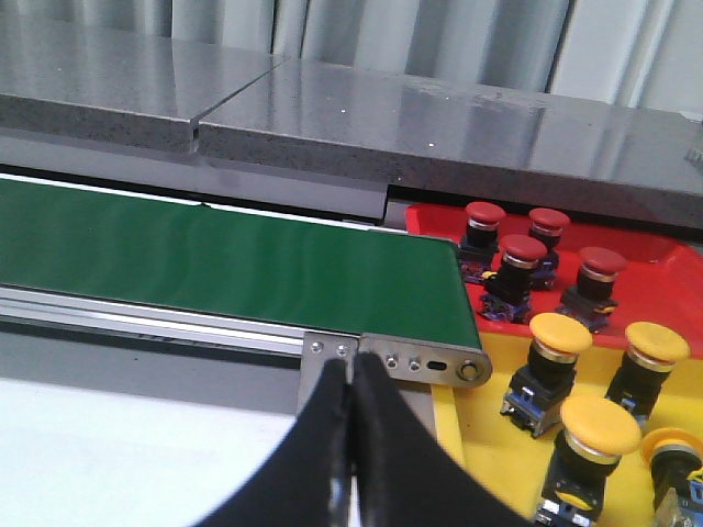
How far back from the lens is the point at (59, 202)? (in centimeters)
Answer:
43.2 centimeters
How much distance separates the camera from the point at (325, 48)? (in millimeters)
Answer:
1196 millimeters
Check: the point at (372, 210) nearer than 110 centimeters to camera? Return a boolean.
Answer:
True
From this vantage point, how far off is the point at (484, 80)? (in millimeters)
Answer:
1214 millimeters
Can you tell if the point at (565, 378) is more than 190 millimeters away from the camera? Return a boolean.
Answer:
True
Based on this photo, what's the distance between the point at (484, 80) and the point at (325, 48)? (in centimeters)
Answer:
36.1 centimeters
